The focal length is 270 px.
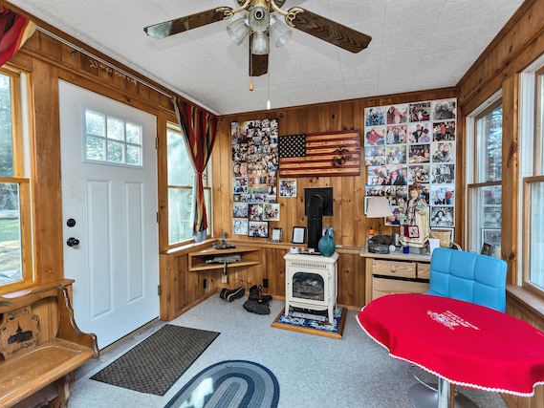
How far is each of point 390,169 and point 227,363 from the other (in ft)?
8.78

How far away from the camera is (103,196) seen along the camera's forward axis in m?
2.32

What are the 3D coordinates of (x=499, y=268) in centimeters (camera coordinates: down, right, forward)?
(42, 149, 183)

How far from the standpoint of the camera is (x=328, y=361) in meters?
2.26

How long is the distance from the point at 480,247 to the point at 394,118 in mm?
1648

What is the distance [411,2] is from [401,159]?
1.83 metres

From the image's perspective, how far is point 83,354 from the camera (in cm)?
168

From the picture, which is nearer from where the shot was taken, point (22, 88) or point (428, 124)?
point (22, 88)

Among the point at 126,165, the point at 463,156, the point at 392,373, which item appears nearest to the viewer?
the point at 392,373

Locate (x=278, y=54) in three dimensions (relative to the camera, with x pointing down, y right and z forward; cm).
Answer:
(-124, 5, 226)

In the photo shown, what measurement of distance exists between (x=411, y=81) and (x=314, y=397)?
3.00m

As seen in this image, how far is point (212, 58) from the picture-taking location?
2317 millimetres

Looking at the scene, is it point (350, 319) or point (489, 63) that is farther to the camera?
point (350, 319)

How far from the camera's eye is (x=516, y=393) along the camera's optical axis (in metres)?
1.07

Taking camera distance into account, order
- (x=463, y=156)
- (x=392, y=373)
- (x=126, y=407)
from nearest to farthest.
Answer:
1. (x=126, y=407)
2. (x=392, y=373)
3. (x=463, y=156)

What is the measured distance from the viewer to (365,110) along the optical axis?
3.34 meters

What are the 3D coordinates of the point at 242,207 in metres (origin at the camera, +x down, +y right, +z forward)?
(0.05, -0.43, 3.87)

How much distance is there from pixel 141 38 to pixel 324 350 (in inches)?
116

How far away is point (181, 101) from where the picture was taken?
3.13 metres

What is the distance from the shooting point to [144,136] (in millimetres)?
2744

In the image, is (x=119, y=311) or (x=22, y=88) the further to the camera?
(x=119, y=311)

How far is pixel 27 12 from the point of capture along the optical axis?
1720mm

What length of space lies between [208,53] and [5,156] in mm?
1607
